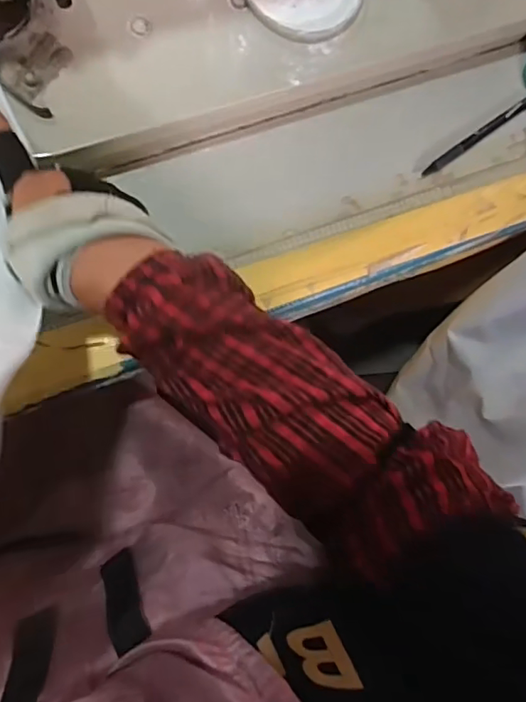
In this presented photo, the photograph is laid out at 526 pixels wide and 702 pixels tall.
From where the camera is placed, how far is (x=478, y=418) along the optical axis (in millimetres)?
654

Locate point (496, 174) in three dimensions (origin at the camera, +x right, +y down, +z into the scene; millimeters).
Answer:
(207, -156, 483)

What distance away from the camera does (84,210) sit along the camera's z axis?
12.03 inches

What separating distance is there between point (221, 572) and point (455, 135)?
1.358ft

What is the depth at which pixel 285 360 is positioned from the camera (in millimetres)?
298

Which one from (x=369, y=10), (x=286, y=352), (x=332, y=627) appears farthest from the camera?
(x=369, y=10)

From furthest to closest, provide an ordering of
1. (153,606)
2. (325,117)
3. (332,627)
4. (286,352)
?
(325,117)
(153,606)
(286,352)
(332,627)

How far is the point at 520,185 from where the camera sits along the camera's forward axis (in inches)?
19.08

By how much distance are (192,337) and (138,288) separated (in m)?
0.04

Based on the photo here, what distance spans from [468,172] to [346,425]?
30.0 cm

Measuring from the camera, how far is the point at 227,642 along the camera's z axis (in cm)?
26.1

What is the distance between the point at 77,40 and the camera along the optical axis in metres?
0.39

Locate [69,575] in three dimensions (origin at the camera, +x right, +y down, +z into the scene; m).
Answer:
(-0.152, 0.177, 0.419)

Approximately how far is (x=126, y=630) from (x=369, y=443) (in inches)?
7.92

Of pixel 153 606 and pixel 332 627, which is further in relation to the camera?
pixel 153 606

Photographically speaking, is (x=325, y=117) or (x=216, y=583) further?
(x=325, y=117)

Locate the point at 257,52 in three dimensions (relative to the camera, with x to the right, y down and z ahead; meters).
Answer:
(-0.003, -0.215, 0.402)

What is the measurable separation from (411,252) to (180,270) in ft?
0.78

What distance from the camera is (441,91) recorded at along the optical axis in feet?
1.58

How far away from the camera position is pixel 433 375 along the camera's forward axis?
2.318 ft

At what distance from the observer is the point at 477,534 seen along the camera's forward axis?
25.2 centimetres

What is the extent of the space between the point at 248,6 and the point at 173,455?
1.248 ft

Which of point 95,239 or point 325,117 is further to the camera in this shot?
point 325,117
